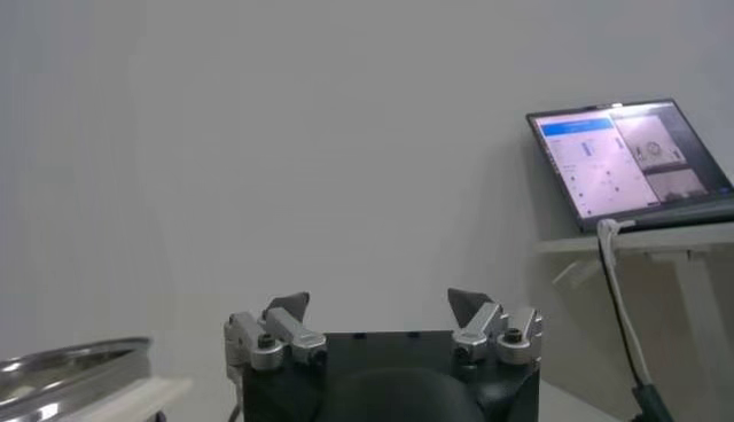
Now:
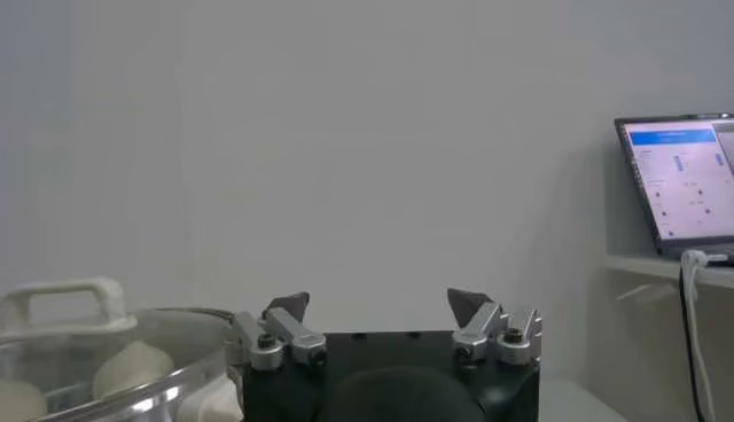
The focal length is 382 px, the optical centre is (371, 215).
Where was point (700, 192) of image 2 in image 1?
[608, 172]
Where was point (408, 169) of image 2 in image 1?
[337, 176]
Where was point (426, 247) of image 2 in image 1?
[363, 252]
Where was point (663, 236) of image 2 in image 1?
[583, 215]
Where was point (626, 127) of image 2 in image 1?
[537, 121]
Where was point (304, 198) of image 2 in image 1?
[231, 215]
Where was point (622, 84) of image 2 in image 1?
[528, 83]
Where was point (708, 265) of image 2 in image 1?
[620, 231]
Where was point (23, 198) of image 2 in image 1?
out of view
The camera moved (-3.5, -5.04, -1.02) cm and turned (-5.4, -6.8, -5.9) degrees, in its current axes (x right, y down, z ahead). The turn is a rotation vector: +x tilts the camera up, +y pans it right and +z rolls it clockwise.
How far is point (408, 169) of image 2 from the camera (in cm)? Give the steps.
In image 1: (337, 176)
Lens distortion: small
Without the rotation = (337, 176) rotated by (5.4, 6.8, 5.9) degrees = (388, 138)
Parallax in y = 138 - 169 = -31 px
Pixels from centre = 138 - 215 = -77 px
Depth = (focal length * move down - pixels from centre * move ahead) / parallax = (382 * (-5.04) - (-77) * (-1.02)) / (-31) = (-1925.28 - 78.54) / (-31) = -2003.82 / (-31) = 64.6 cm
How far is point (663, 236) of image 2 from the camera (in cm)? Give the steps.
In image 1: (583, 215)
Lens distortion: small
Without the rotation = (583, 215) rotated by (5.4, 6.8, 5.9) degrees = (648, 204)
Parallax in y = 204 - 236 = -32 px
Pixels from centre = 204 - 215 = -11 px
Depth = (focal length * move down - pixels from centre * move ahead) / parallax = (382 * (-5.04) - (-11) * (-1.02)) / (-32) = (-1925.28 - 11.22) / (-32) = -1936.5 / (-32) = 60.5 cm
